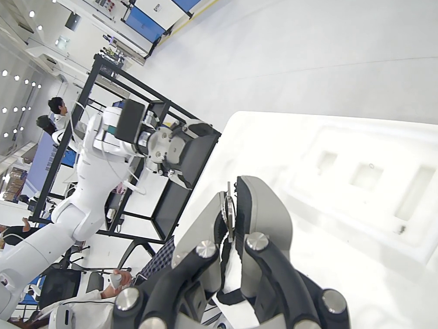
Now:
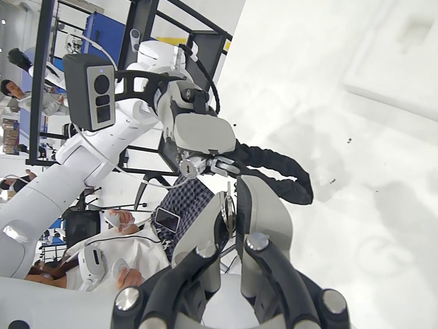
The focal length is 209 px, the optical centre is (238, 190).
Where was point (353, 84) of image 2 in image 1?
[288, 192]
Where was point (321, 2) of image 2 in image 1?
[275, 131]
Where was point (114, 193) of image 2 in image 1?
[100, 254]
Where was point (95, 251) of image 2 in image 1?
[67, 312]
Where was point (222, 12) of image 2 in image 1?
[223, 112]
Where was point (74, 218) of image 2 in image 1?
[54, 276]
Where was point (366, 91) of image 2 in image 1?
[296, 198]
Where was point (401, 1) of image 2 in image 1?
[320, 139]
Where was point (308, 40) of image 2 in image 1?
[266, 155]
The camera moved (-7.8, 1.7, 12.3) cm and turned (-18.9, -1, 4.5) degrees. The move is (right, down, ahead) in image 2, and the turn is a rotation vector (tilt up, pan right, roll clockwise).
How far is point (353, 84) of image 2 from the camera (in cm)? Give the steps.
Match in image 1: (288, 192)
Lens distortion: too large to triangulate
Estimated depth: about 35.0 cm
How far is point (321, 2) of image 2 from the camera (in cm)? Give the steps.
Match in image 1: (275, 131)
Lens distortion: too large to triangulate
Estimated depth: about 42.1 cm
